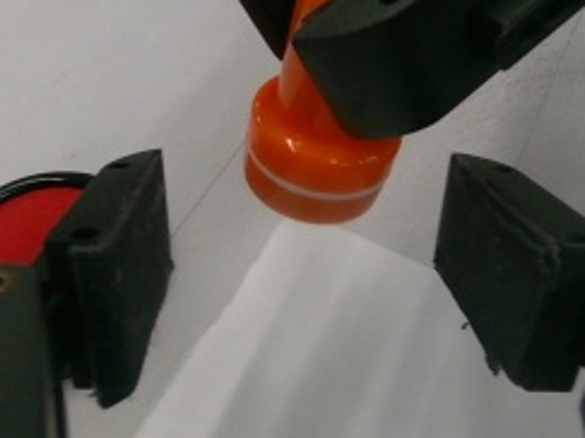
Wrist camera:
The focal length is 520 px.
How far does the camera sit from pixel (181, 287)?
=> 164 mm
What's the range from the camera to the paper sheet at pixel (338, 374)? If something is missing from the image, reply "not visible".
=> 149 mm
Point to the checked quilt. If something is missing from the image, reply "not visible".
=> not visible
Compute the depth of pixel (379, 241) in camera coordinates.
=> 174 mm
